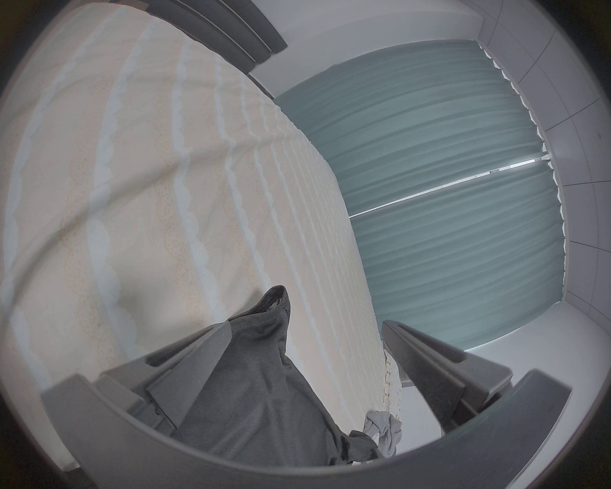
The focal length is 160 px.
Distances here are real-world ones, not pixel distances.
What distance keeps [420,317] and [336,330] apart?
147.2cm

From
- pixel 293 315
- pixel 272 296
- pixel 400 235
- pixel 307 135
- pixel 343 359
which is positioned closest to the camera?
pixel 272 296

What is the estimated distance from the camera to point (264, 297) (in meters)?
0.167

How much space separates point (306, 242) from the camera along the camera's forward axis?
0.349 m

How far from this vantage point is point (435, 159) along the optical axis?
42.35 inches

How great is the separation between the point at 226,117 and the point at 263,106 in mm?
196

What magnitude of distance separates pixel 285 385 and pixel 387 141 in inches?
66.31

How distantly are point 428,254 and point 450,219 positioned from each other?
361mm

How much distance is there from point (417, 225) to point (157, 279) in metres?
1.563

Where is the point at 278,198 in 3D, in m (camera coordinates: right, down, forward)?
(-0.047, -0.082, 0.292)

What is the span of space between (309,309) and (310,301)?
0.58 inches

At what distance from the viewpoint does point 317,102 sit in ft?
4.550

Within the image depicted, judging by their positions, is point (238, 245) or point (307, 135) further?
point (307, 135)

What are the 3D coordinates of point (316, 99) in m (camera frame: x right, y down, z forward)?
(0.120, -1.520, 1.383)

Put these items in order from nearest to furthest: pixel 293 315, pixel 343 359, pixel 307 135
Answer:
pixel 293 315, pixel 343 359, pixel 307 135

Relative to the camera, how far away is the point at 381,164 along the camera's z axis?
1270 mm

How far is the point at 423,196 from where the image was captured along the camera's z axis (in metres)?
1.170

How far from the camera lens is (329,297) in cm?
38.1

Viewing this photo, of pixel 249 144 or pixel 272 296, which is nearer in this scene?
pixel 272 296

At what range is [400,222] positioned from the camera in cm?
128.1

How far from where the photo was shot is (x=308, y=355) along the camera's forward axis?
234 millimetres

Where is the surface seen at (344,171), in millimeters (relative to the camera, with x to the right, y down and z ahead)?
(359, -662, 1406)

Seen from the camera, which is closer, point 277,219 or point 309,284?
point 277,219
